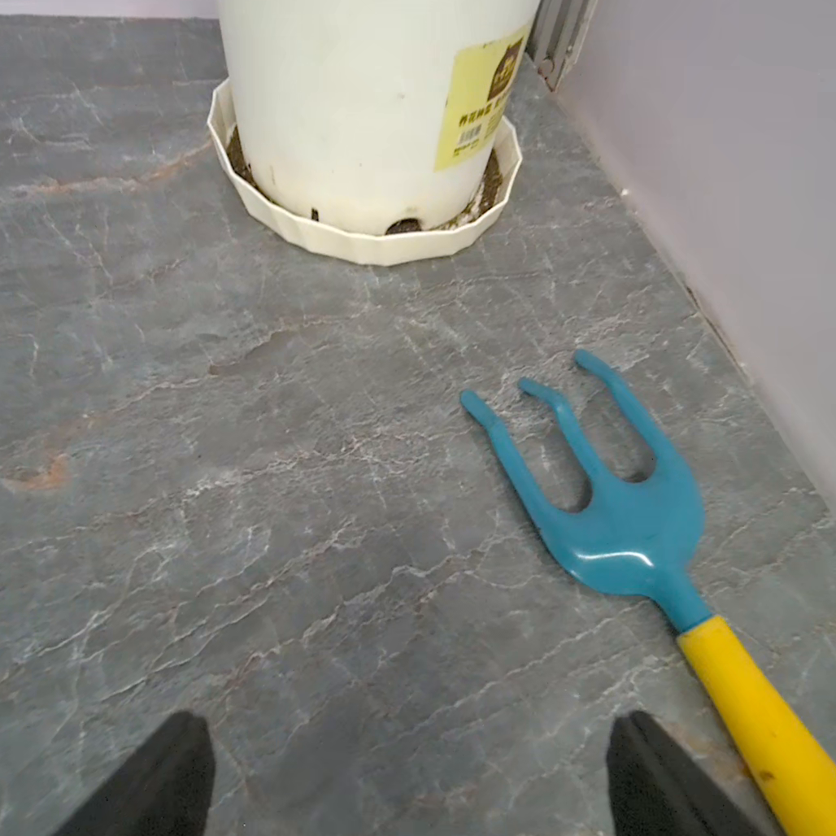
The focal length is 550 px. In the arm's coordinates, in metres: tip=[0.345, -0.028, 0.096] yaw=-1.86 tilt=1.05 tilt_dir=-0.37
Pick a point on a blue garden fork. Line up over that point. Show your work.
Blue garden fork: pixel (616, 520)
Going straight down, the gripper lands at: (368, 779)
Offset right in the picture ≈ 0.090 m
Offset up in the picture ≈ 0.080 m
Picture right, in the arm's axes = (cos(yaw), sin(yaw)) = (cos(-1.86), sin(-1.86)) = (-0.285, -0.958)
Picture up, in the arm's axes = (-sin(yaw), cos(yaw)) = (0.958, -0.285)
Move = offset right × picture right + offset up × picture up = 0.090 × (-0.285, -0.958) + 0.080 × (0.958, -0.285) = (0.051, -0.109) m
Goal = tip + move = (0.345, -0.028) + (0.051, -0.109) = (0.396, -0.137) m
Length of the move = √(0.051² + (-0.109)²) = 0.120 m
Lined up to begin with (within 0.02 m)? 0.120 ≥ 0.02, so no
